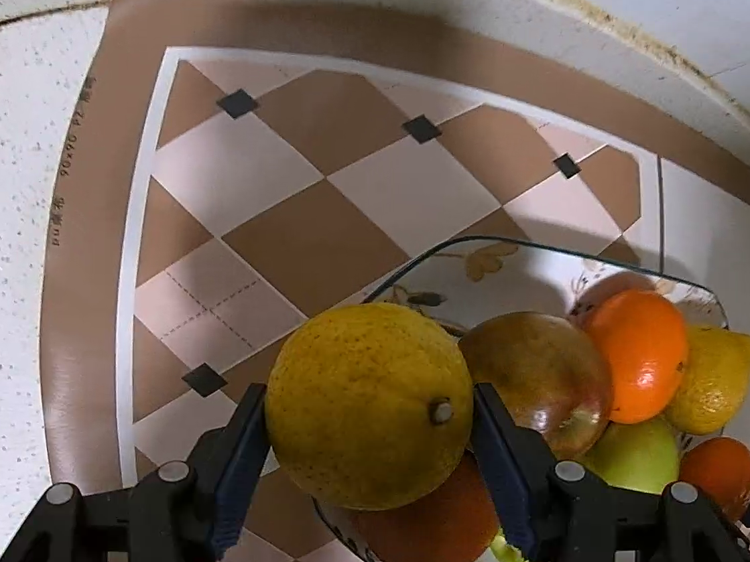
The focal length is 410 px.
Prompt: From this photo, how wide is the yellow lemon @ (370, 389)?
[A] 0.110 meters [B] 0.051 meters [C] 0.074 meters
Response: [B] 0.051 meters

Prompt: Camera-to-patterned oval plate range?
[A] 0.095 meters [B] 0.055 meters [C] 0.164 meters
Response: [C] 0.164 meters

